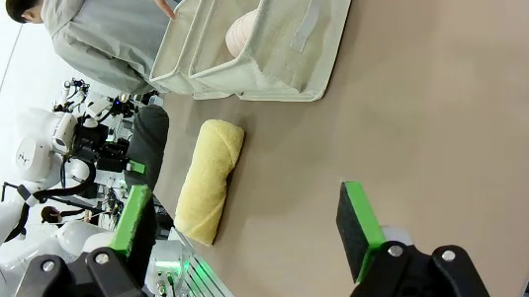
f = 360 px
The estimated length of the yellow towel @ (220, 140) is 21.2 cm.
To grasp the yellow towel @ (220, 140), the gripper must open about 7.1 cm.
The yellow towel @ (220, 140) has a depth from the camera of 60.7 cm.
